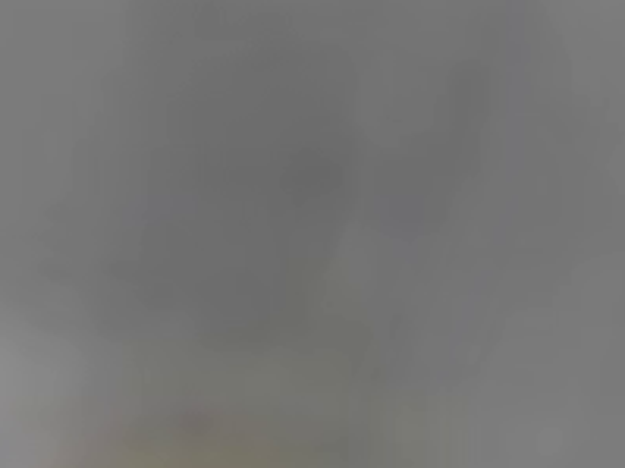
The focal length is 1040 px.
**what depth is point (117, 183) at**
About 239 millimeters.

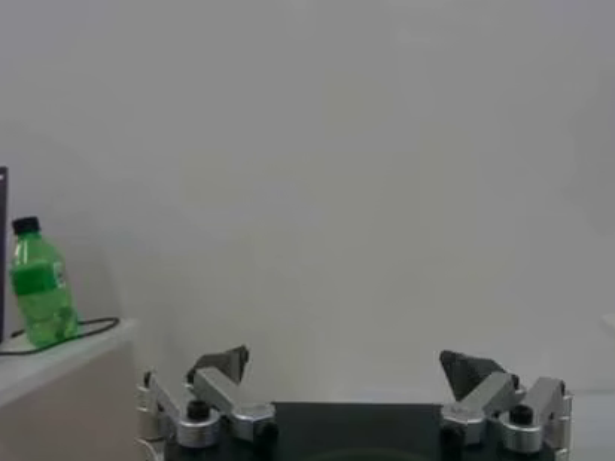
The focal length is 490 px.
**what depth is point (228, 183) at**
About 758 millimeters.

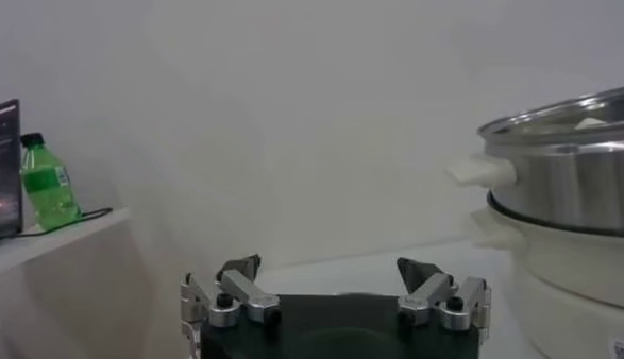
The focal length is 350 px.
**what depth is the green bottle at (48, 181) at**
About 585 millimeters.

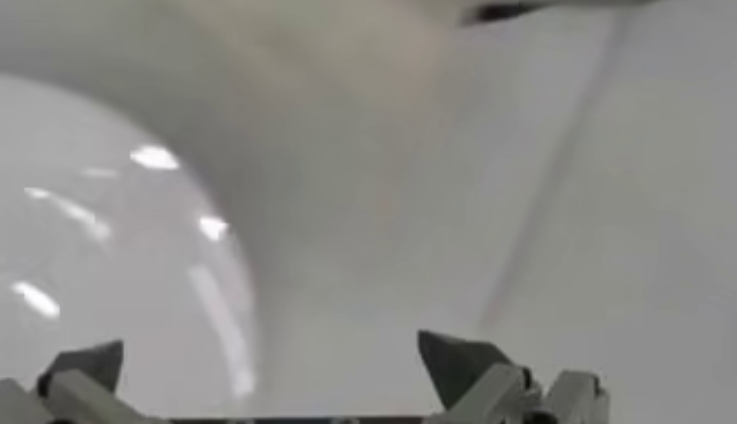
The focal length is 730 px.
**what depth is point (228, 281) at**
About 404 millimeters.

